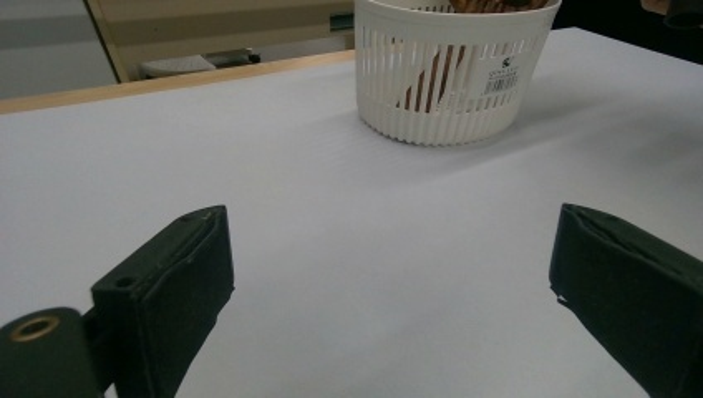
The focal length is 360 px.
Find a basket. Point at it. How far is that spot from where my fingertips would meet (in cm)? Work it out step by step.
Where the fingertips would meet: pixel (382, 222), depth ≈ 11.4 cm
Basket: pixel (451, 75), depth ≈ 25.0 cm
Ahead = object depth − fingertip depth = 25.0 − 11.4 = 13.6 cm
Right of the fingertips ≈ 6.0 cm
Down from the fingertips ≈ -9.3 cm
Distance = √(ahead² + right² + down²) = √(13.6² + 6.0² + (-9.3)²) = 17.5 cm
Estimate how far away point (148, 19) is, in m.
1.177
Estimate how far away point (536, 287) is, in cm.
18.9
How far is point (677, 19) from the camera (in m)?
0.243
